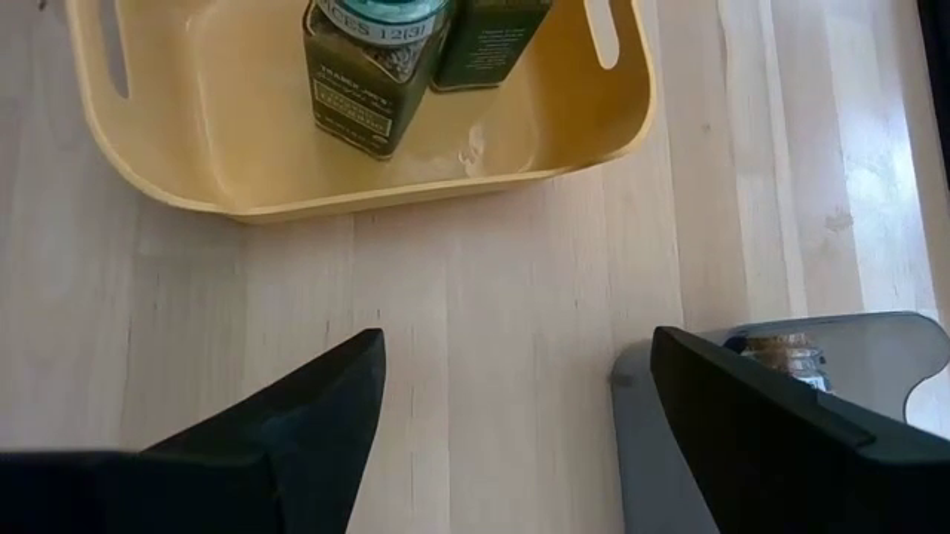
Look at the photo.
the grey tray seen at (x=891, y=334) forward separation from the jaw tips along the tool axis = 0.098 m
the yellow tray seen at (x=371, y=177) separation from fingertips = 0.159 m
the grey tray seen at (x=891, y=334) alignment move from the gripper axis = right 0.181 m; down 0.049 m
